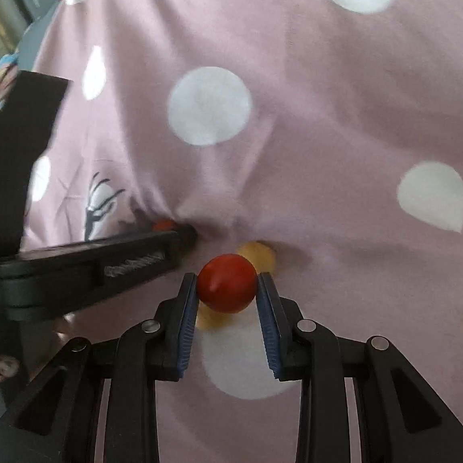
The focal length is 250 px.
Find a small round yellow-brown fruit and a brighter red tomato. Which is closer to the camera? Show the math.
Small round yellow-brown fruit: at (261, 255), depth ≈ 15.5 cm
Brighter red tomato: at (227, 282), depth ≈ 10.7 cm
Compare the depths: 10.7 < 15.5
Answer: brighter red tomato
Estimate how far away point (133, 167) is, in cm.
18.7
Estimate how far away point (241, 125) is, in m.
0.188
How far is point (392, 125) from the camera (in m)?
0.142
